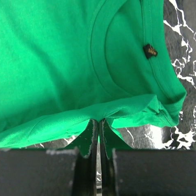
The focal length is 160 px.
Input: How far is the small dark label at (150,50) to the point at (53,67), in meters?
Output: Roughly 0.135m.
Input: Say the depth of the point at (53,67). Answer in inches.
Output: Roughly 9.1in.
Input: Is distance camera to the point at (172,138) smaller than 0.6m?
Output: Yes.
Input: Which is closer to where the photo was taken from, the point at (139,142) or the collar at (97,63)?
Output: The collar at (97,63).
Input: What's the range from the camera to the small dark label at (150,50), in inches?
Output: Roughly 7.8in.
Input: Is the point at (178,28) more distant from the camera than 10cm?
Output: Yes.
